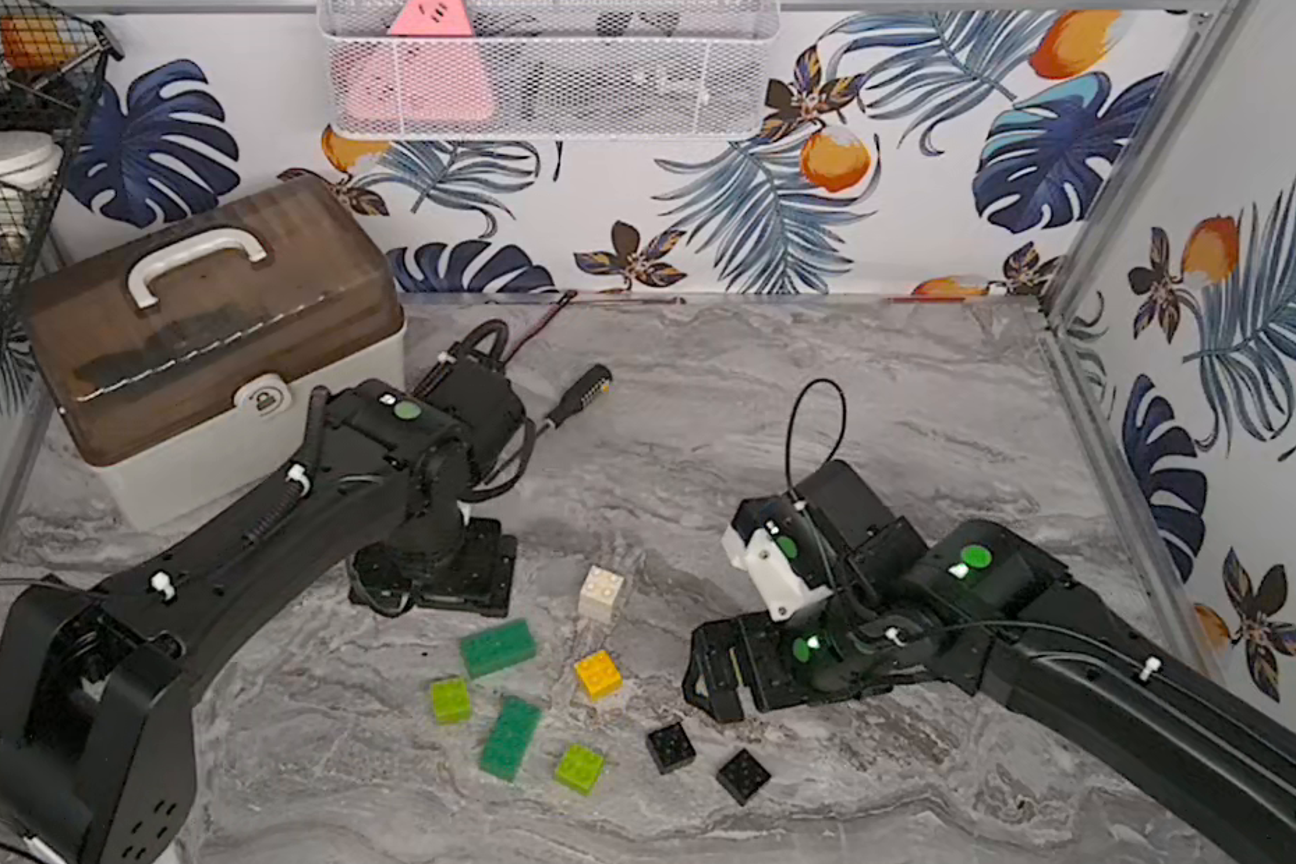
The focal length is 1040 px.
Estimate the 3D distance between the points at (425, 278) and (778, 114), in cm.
44.5
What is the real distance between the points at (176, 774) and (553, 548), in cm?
56.7
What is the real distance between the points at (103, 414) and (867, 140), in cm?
81.0
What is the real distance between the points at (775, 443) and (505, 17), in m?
0.512
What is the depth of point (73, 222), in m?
1.176
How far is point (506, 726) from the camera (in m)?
0.893
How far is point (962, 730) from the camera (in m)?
0.905
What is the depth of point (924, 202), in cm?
115.1
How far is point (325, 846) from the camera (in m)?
0.848
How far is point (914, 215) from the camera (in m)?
1.172
